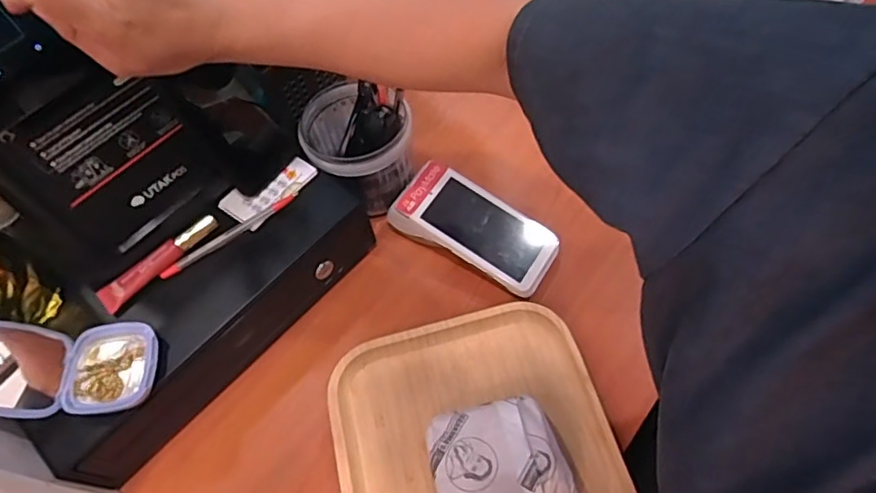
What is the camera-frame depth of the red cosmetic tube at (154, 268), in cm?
50.8
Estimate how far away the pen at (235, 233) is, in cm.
52.4
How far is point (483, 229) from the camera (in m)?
0.566
